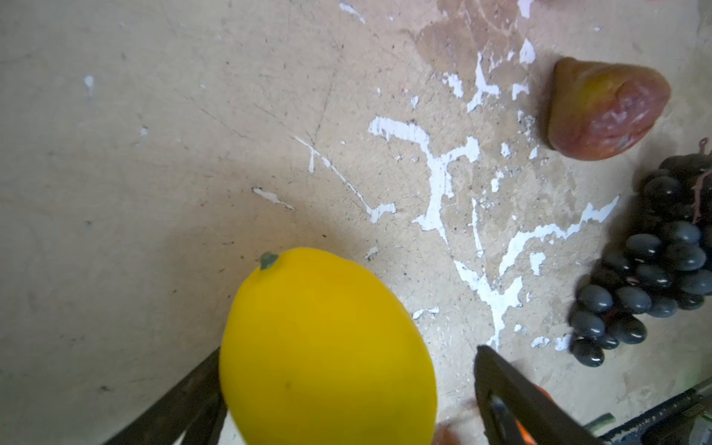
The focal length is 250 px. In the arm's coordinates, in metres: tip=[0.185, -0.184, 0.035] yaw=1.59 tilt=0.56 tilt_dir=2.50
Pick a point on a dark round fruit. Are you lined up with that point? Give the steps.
Dark round fruit: at (587, 353)
Going straight down, the gripper lands at: (352, 364)
Offset right in the image ≈ 0.193 m
Offset up in the image ≈ -0.045 m, after correcting for the viewing angle (in raw pixels, the point is above the landing spot)
Image right, in the arm's axes = (cos(yaw), sin(yaw)) = (cos(1.59), sin(1.59)) = (-0.019, 1.000)
Image up, in the arm's axes = (-sin(yaw), cos(yaw)) = (-1.000, -0.019)
Move = offset right × image right + offset up × image up = 0.193 × (-0.019, 1.000) + (-0.045) × (-1.000, -0.019) = (0.041, 0.194) m
Target = tip + move = (0.185, -0.184) + (0.041, 0.194) = (0.226, 0.010) m
Distance to move = √(0.041² + 0.194²) = 0.198 m
Lined up (within 0.02 m)? 0.198 ≥ 0.02, so no
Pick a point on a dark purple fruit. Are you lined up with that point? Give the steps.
Dark purple fruit: at (629, 329)
Going straight down, the gripper lands at: (352, 364)
Offset right in the image ≈ 0.204 m
Offset up in the image ≈ -0.022 m, after correcting for the viewing angle (in raw pixels, the point is above the landing spot)
Image right, in the arm's axes = (cos(yaw), sin(yaw)) = (cos(1.59), sin(1.59)) = (-0.019, 1.000)
Image up, in the arm's axes = (-sin(yaw), cos(yaw)) = (-1.000, -0.019)
Move = offset right × image right + offset up × image up = 0.204 × (-0.019, 1.000) + (-0.022) × (-1.000, -0.019) = (0.018, 0.204) m
Target = tip + move = (0.185, -0.184) + (0.018, 0.204) = (0.203, 0.020) m
Distance to move = √(0.018² + 0.204²) = 0.205 m
Lined up (within 0.02 m)? 0.205 ≥ 0.02, so no
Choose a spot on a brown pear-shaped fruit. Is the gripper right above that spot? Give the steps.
Brown pear-shaped fruit: at (609, 102)
Going straight down, the gripper lands at: (352, 364)
Offset right in the image ≈ 0.139 m
Offset up in the image ≈ 0.106 m
Image right, in the arm's axes = (cos(yaw), sin(yaw)) = (cos(1.59), sin(1.59)) = (-0.019, 1.000)
Image up, in the arm's axes = (-sin(yaw), cos(yaw)) = (-1.000, -0.019)
Move = offset right × image right + offset up × image up = 0.139 × (-0.019, 1.000) + 0.106 × (-1.000, -0.019) = (-0.109, 0.137) m
Target = tip + move = (0.185, -0.184) + (-0.109, 0.137) = (0.076, -0.047) m
Distance to move = √((-0.109)² + 0.137²) = 0.175 m
Lined up (within 0.02 m)? 0.175 ≥ 0.02, so no
